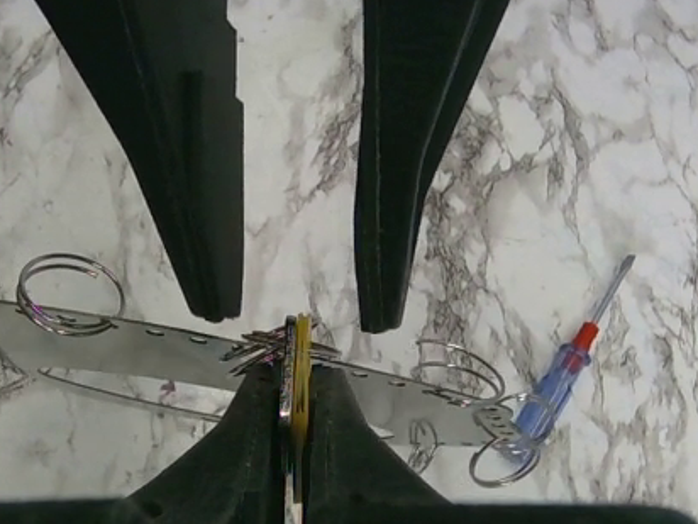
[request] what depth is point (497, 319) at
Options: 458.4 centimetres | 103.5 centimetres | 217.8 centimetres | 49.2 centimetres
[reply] 49.2 centimetres
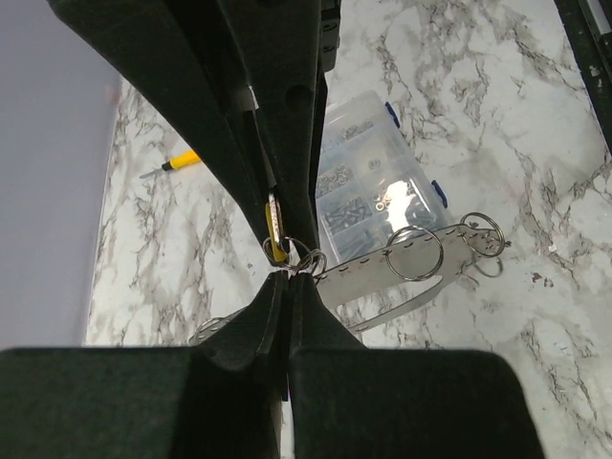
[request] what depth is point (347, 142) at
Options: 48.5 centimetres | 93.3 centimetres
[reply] 48.5 centimetres
